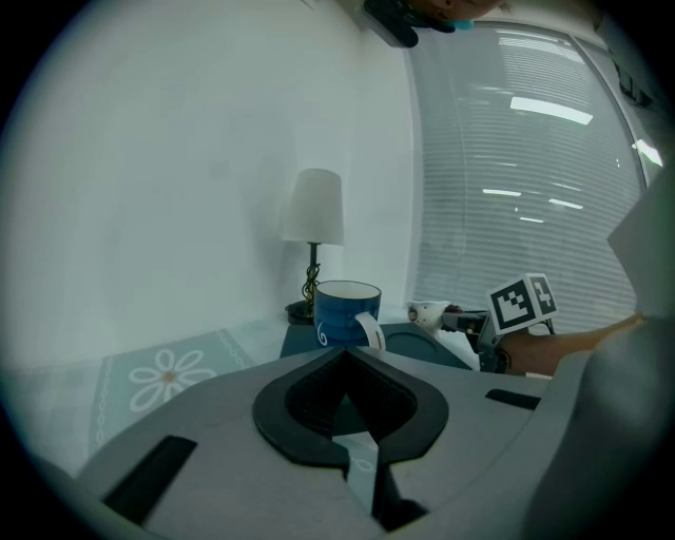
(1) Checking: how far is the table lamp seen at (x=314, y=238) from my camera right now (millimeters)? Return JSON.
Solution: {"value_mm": 332}
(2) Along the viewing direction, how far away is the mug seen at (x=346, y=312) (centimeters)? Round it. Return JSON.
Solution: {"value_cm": 14}
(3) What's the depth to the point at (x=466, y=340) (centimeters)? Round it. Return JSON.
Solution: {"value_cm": 33}
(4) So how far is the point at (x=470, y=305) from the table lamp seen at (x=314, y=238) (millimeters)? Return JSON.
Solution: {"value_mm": 547}
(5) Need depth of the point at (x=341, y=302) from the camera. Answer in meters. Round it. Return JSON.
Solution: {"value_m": 0.15}
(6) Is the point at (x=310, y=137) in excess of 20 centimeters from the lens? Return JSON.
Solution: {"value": true}
